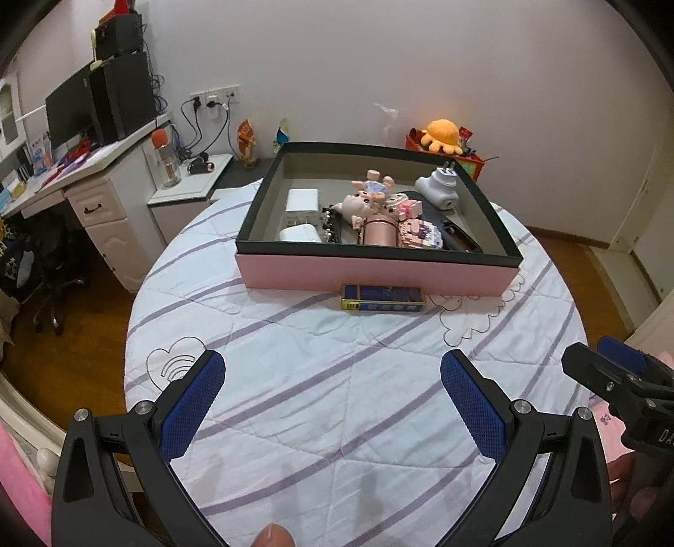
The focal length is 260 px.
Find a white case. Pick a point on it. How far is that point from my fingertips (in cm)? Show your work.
Where the fingertips would meet: pixel (330, 344), depth ~ 13.1 cm
White case: pixel (300, 233), depth ~ 27.1 cm
Ahead = object depth - fingertip depth = 27.1 - 13.1 = 14.0 cm
Right of the fingertips ~ -3.2 cm
Down from the fingertips ~ -8.1 cm
Total distance = sqrt(ahead**2 + right**2 + down**2) = sqrt(14.0**2 + (-3.2)**2 + (-8.1)**2) = 16.5 cm
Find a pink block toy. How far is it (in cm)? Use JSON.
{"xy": [419, 234], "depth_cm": 27.9}
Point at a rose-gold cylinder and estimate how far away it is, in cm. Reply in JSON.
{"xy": [380, 232], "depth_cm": 24.6}
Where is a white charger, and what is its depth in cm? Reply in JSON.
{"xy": [301, 201], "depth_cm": 30.6}
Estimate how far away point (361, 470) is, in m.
0.146
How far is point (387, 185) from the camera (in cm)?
30.0
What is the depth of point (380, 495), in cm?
13.1
